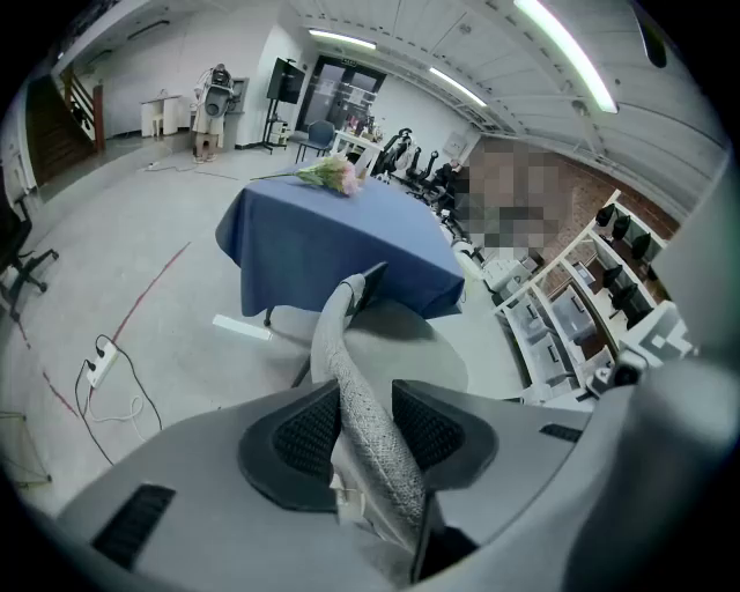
> Could you estimate how far the surface at (293,263) is from the camera, in cm?
42.5
> How far away from the viewer does the surface at (520,311) sit, in cm?
153.9
> Tell me how far into the scene the surface at (308,156) sits, measured from the camera. Give it in cm.
271.7
> Which lies at the greater depth: the surface at (420,385) or the surface at (320,160)?
surface at (320,160)
> How distant is the surface at (420,385) from the surface at (286,153), in cm?
422.2
